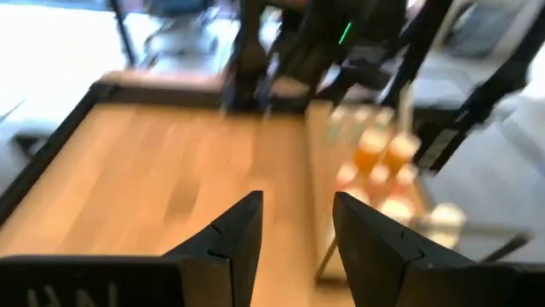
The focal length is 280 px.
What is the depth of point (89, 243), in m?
0.425
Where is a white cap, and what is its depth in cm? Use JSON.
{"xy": [405, 176], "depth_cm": 43.8}
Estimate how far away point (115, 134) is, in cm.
59.8
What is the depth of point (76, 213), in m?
0.458
